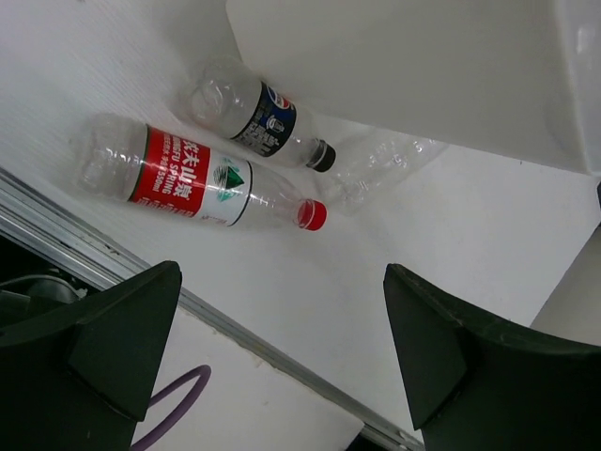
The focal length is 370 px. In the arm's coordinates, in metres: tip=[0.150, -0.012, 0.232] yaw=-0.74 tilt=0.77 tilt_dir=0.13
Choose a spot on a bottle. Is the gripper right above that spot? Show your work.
Bottle: pixel (132, 162)
Going straight down, the gripper lands at: (175, 192)
Offset right in the picture ≈ -0.026 m
Offset up in the picture ≈ 0.025 m
Picture right, in the arm's axes = (cos(yaw), sin(yaw)) = (cos(-0.74), sin(-0.74)) = (0.738, -0.674)
Picture up, in the arm's axes = (-sin(yaw), cos(yaw)) = (0.674, 0.738)
Move = offset right * picture right + offset up * picture up = -0.026 * (0.738, -0.674) + 0.025 * (0.674, 0.738) = (-0.002, 0.036) m
Target = tip + move = (0.150, -0.012) + (-0.002, 0.036) = (0.148, 0.024) m
Distance to move = sqrt((-0.002)^2 + 0.036^2) = 0.036 m
Lined up (within 0.02 m)? 0.036 >= 0.02, so no
